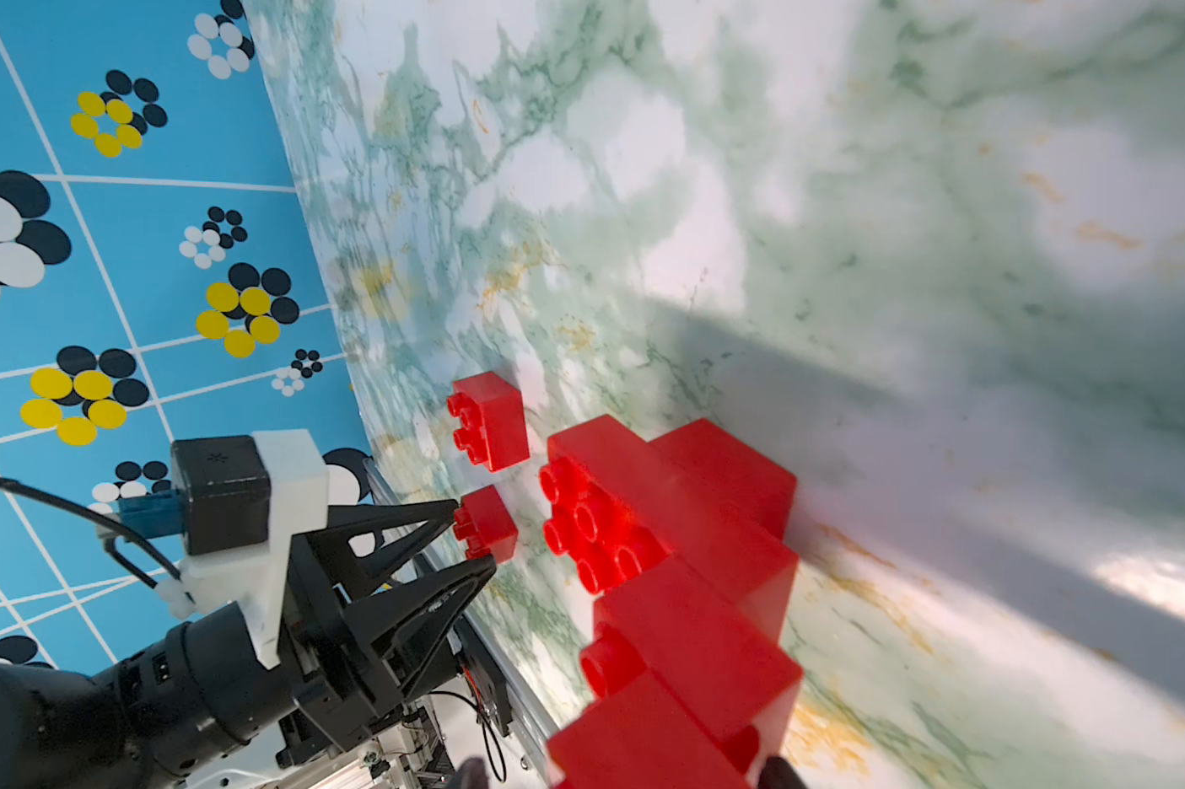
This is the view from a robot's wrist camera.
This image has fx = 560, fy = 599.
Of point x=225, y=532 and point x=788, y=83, point x=788, y=83 is lower.
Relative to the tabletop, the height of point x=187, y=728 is 0.16 m.
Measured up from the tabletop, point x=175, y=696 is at 0.16 m.
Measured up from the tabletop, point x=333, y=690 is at 0.10 m.
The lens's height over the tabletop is 0.10 m.
